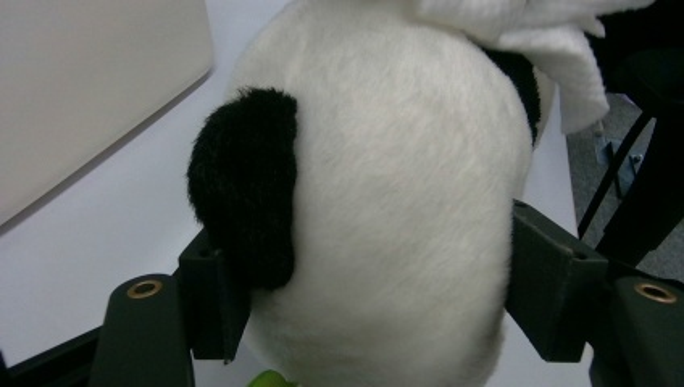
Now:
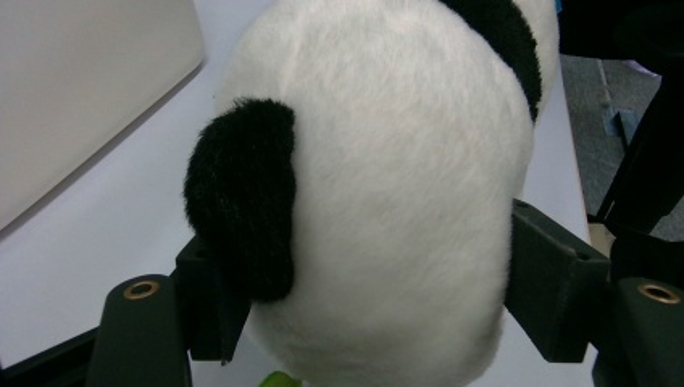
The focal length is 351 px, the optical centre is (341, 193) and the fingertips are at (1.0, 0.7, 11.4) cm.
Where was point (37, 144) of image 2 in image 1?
[40, 145]
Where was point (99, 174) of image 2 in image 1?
[98, 178]
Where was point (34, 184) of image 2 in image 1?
[33, 185]
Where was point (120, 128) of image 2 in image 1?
[123, 132]
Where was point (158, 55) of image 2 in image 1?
[168, 61]
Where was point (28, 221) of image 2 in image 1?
[22, 221]
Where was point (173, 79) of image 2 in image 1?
[180, 86]
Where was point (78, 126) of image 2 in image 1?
[81, 129]
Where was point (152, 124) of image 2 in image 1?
[155, 129]
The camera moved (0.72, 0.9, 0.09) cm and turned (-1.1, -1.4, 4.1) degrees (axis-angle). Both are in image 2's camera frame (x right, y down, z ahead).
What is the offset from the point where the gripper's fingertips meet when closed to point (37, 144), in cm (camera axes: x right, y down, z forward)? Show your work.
Match in image 1: (40, 145)
Lens distortion: small
Without the rotation = (40, 145) rotated by (1.1, 1.4, -4.1) degrees = (51, 160)
Shift in y = 160 - 144 = 16 px
Pixels from centre = 160 - 193 = -33 px
Depth = (focal length · move down - pixels from centre · move ahead) / shift = (351 · 0.9 - (-33) · 0.09) / 16 = (315.9 - (-2.97)) / 16 = 318.87 / 16 = 19.9 cm
Right of the camera ≈ -17.4 cm
Down from the camera ≈ -2.8 cm
From the fingertips = (right, down, depth) - fingertips = (-17.4, -2.8, 19.9) - (1.0, 0.7, 11.4) = (-18.4, -3.5, 8.5) cm
If I closed now, would that point be between the fingertips? no
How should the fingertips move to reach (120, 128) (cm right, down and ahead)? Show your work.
Match in image 1: (123, 132)
Lens distortion: small
Without the rotation = (123, 132) rotated by (1.1, 1.4, -4.1) degrees = (130, 141)
Shift in y = 141 - 128 = 13 px
Pixels from centre = 141 - 193 = -52 px
Depth = (focal length · move down - pixels from centre · move ahead) / shift = (351 · 0.9 - (-52) · 0.09) / 13 = (315.9 - (-4.68)) / 13 = 320.58 / 13 = 24.7 cm
Right of the camera ≈ -15.7 cm
Down from the camera ≈ -4.7 cm
From the fingertips = (right, down, depth) - fingertips = (-15.7, -4.7, 24.7) - (1.0, 0.7, 11.4) = (-16.7, -5.4, 13.3) cm
If I closed now, would that point be between the fingertips? no
